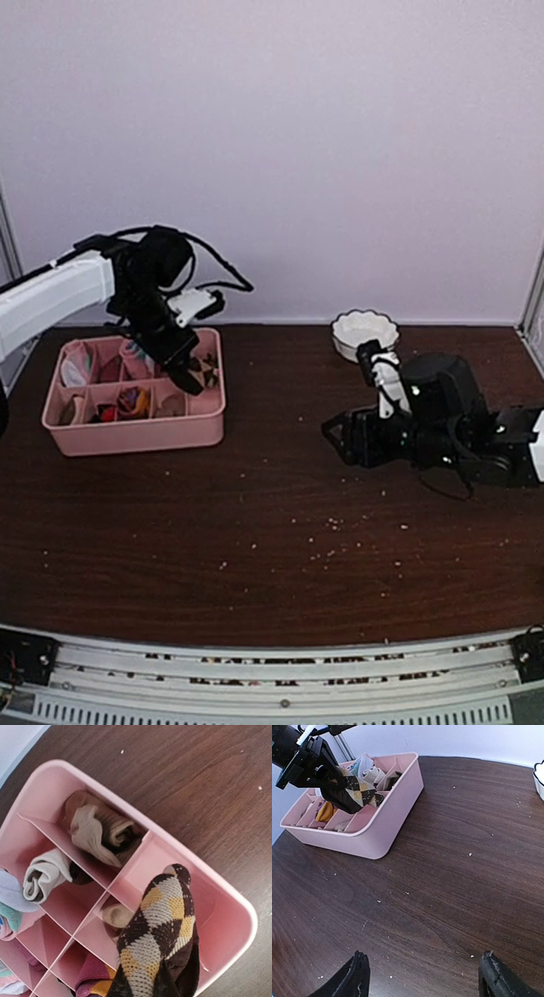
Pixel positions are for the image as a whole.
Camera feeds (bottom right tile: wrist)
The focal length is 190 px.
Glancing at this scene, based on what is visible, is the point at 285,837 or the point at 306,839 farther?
the point at 285,837

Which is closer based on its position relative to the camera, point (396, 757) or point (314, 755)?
point (314, 755)

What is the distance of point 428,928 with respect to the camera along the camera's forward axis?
0.247 meters

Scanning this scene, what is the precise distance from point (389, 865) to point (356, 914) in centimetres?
10.0

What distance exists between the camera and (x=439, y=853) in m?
0.306

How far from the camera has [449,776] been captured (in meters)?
0.415

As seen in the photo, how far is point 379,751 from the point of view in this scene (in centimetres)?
62.7

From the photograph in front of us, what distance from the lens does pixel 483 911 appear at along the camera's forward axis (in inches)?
9.20

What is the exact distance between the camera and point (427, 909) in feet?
0.860

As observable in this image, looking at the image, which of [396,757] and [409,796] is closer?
[409,796]

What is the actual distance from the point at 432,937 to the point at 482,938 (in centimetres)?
6.6

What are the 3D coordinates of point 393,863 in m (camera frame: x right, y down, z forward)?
(-0.024, 0.003, 0.326)

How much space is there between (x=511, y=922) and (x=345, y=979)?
0.708 ft

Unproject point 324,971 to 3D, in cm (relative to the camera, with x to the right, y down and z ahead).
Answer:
(-13.7, 17.7, 25.4)

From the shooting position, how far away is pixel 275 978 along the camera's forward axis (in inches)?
10.66

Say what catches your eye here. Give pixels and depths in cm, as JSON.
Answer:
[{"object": "pink divided tray", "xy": [372, 838], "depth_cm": 29.4}]

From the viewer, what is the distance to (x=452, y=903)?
25.5 centimetres

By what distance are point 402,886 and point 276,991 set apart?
0.331 metres
